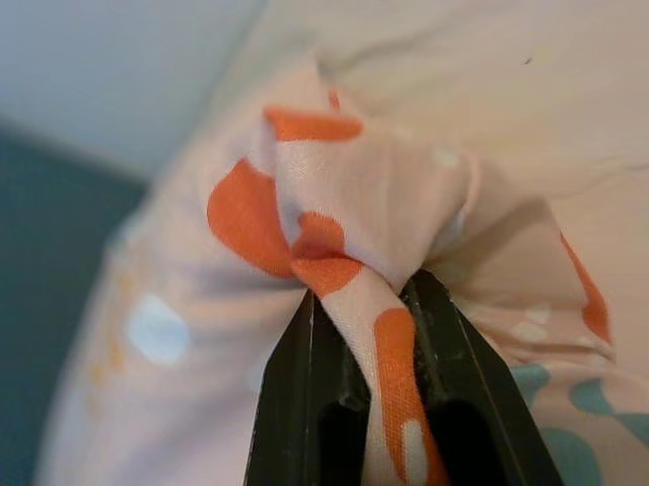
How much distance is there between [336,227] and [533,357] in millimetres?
72

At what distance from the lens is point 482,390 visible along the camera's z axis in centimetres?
6.1

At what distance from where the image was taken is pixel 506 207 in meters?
0.098

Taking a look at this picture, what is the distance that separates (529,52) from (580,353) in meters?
0.220

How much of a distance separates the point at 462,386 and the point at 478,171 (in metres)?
0.051

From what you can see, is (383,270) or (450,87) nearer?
(383,270)

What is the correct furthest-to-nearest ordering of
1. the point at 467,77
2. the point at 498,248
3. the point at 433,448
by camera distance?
the point at 467,77 > the point at 498,248 > the point at 433,448

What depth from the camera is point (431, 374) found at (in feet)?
0.203

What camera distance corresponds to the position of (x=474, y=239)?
3.77 inches

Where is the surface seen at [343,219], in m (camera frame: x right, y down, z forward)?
(0.003, -0.003, 0.073)

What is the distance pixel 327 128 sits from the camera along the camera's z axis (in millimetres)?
82

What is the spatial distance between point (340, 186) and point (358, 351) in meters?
0.030

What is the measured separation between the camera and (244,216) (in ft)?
0.294

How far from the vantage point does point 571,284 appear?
11.8 centimetres

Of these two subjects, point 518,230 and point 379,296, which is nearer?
point 379,296

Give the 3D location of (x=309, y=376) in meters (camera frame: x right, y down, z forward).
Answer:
(-0.002, 0.021, 0.063)

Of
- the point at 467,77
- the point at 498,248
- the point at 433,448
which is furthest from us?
the point at 467,77

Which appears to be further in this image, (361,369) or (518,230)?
(518,230)

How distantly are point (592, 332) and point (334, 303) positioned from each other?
93 mm

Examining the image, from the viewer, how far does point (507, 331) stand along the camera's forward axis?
108 mm

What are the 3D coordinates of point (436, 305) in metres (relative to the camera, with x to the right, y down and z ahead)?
(0.019, 0.012, 0.072)

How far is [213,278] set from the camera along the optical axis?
10.1 centimetres

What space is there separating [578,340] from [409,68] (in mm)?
287
